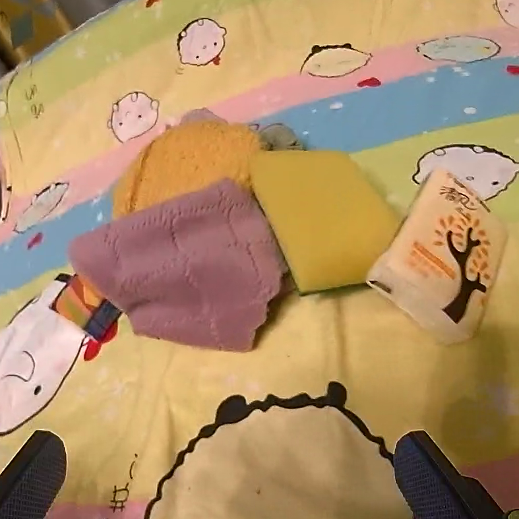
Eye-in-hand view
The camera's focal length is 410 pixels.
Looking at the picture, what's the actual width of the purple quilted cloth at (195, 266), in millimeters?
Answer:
Maybe 96 mm.
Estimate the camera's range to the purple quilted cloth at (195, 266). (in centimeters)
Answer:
It's roughly 21.5 cm from the lens.
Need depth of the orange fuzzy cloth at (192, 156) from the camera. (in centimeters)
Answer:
Maybe 27.4 cm.
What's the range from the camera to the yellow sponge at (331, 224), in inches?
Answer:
Estimated at 8.2 in.
